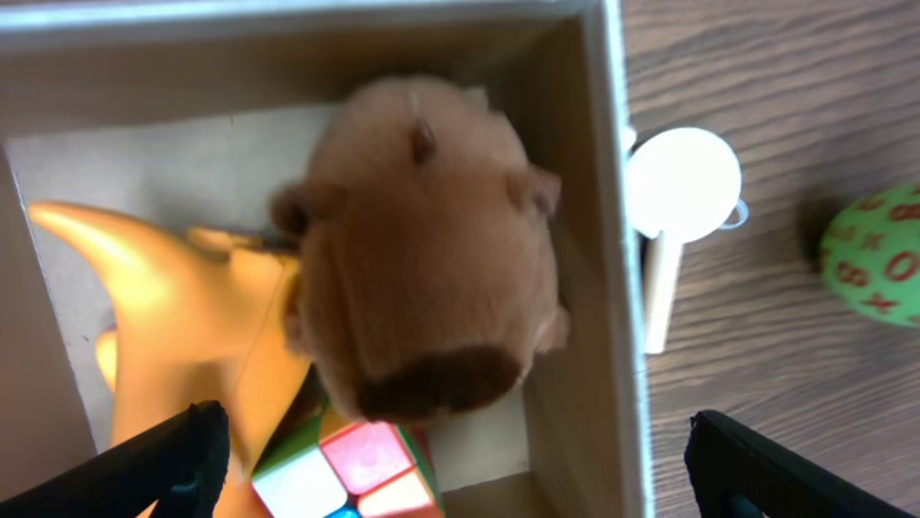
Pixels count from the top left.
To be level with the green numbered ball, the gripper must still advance 11.9 centimeters.
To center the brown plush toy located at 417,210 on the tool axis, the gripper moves 0.9 centimeters to the left and 3.6 centimeters up.
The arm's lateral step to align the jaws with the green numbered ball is 18.3 centimeters to the right.
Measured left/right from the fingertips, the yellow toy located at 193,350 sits 7.6 centimeters to the left.
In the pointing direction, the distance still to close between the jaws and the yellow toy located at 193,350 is 3.7 centimeters.
